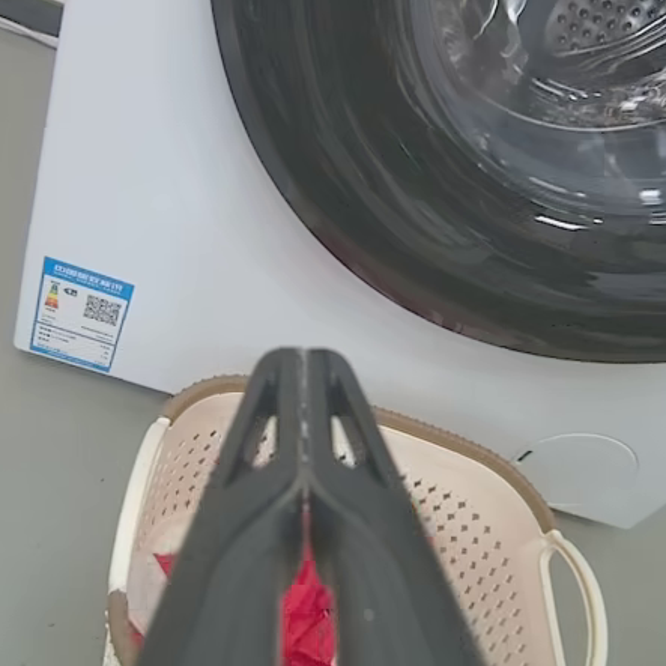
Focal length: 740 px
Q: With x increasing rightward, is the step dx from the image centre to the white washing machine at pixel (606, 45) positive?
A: Yes.
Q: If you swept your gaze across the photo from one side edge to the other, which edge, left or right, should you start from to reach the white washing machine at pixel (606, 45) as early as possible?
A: Right.
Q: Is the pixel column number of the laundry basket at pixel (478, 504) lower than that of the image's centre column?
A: No.
